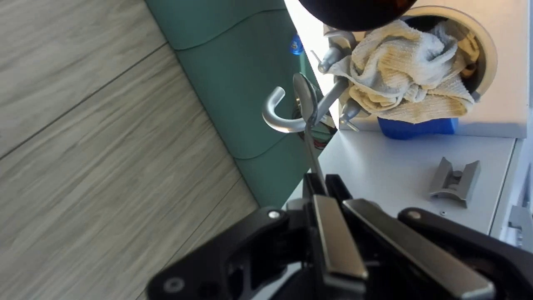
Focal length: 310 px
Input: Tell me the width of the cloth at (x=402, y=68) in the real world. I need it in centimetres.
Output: Approximately 17.7 cm.
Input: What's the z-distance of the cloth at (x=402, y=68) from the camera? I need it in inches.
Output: Approximately 15.6 in.
